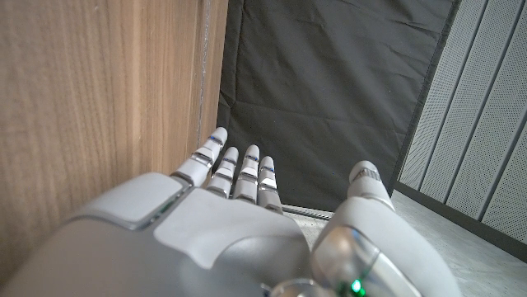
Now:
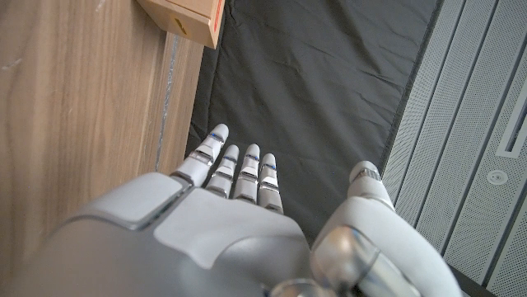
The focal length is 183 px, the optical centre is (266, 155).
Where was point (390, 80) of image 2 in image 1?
[424, 26]
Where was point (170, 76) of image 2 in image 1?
[206, 32]
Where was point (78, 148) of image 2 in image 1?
[156, 73]
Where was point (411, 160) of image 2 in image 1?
[444, 122]
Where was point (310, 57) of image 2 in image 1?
[335, 10]
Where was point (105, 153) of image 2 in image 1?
[170, 87]
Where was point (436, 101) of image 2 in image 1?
[474, 54]
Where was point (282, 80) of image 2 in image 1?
[306, 39]
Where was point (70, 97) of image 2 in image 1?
[151, 20]
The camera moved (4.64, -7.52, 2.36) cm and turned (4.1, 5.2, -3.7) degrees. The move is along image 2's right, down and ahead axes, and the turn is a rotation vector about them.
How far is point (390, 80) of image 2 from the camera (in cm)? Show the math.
In image 1: (424, 26)
Lens distortion: small, but non-square pixels can throw off triangulation
Depth by eye ≈ 74.4 cm
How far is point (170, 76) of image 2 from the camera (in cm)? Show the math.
In image 1: (206, 32)
Lens distortion: small, but non-square pixels can throw off triangulation
Depth by eye ≈ 37.5 cm
